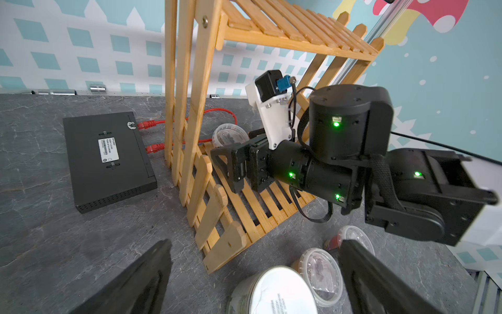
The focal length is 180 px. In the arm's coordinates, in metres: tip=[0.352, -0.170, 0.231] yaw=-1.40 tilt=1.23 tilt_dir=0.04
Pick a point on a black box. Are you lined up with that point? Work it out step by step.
Black box: at (112, 174)
Where the gripper would land, going straight down: (200, 295)
Error right in the image ≈ -0.163 m
Error up in the image ≈ 0.131 m
Image right, in the arm's axes = (cos(yaw), sin(yaw)) = (cos(-1.40), sin(-1.40)) = (0.170, -0.985)
Image up, in the arm's axes = (-sin(yaw), cos(yaw)) = (0.985, 0.170)
Move = error right × image right + error up × image up = -0.163 × (0.170, -0.985) + 0.131 × (0.985, 0.170) = (0.101, 0.183) m
Goal = tip + move = (0.352, -0.170) + (0.101, 0.183) = (0.453, 0.013) m
Distance to move = √(0.101² + 0.183²) = 0.209 m
Lined up (within 0.02 m)? 0.209 ≥ 0.02, so no
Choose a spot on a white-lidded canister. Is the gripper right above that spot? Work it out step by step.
White-lidded canister: at (274, 291)
Where the gripper would land, going straight down: (200, 295)
Error right in the image ≈ 0.068 m
Error up in the image ≈ -0.004 m
Image right, in the arm's axes = (cos(yaw), sin(yaw)) = (cos(-1.40), sin(-1.40)) = (0.170, -0.985)
Image up, in the arm's axes = (-sin(yaw), cos(yaw)) = (0.985, 0.170)
Move = error right × image right + error up × image up = 0.068 × (0.170, -0.985) + (-0.004) × (0.985, 0.170) = (0.008, -0.068) m
Goal = tip + move = (0.352, -0.170) + (0.008, -0.068) = (0.360, -0.238) m
Distance to move = √(0.008² + (-0.068)²) = 0.068 m
Lined up (within 0.02 m)? 0.068 ≥ 0.02, so no
